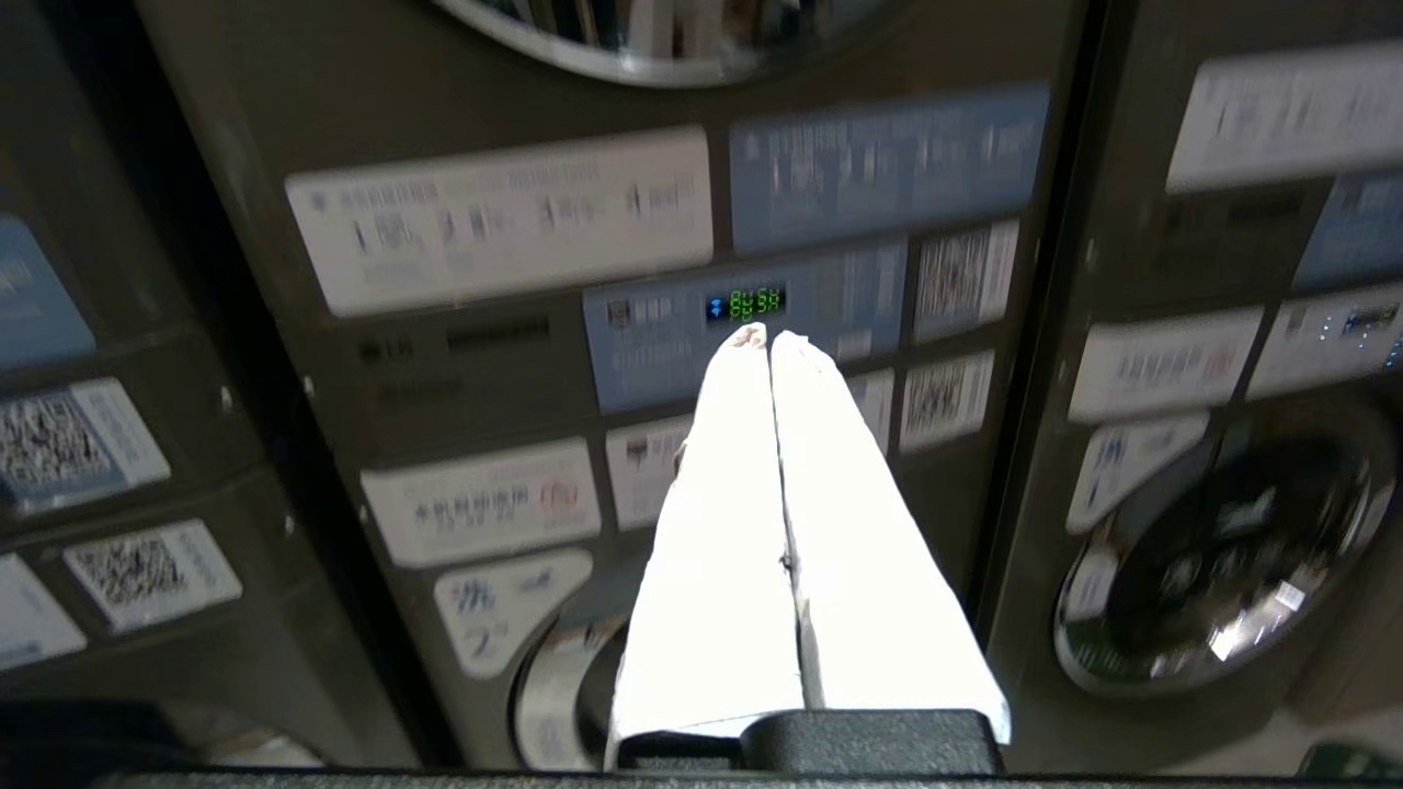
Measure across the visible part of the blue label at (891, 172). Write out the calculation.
True size ~ 9.9 cm
Edges: (883, 106), (899, 228)
Size in pixels = sqrt((899 - 883)**2 + (228 - 106)**2) = 123 px
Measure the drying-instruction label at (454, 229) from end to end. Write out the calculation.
True size ~ 28.3 cm
Edges: (306, 247), (711, 198)
Size in pixels = sqrt((711 - 306)**2 + (247 - 198)**2) = 408 px
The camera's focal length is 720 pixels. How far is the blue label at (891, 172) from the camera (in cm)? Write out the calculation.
Depth = focal length * true size / size in pixels = 720 * 9.9 / 123 = 58.0 cm
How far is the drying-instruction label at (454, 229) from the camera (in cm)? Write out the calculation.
Depth = focal length * true size / size in pixels = 720 * 28.3 / 408 = 49.9 cm
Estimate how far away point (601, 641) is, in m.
0.772
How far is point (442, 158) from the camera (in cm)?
47.3
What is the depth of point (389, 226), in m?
0.487
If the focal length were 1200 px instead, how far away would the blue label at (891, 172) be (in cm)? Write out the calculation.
Depth = focal length * true size / size in pixels = 1200 * 9.9 / 123 = 96.6 cm
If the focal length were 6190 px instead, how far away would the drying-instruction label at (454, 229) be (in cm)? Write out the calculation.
Depth = focal length * true size / size in pixels = 6190 * 28.3 / 408 = 429.4 cm
